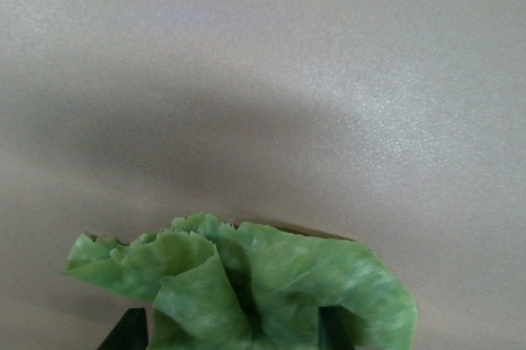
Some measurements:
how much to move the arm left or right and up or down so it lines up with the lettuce 0.3 cm right, 2.0 cm up
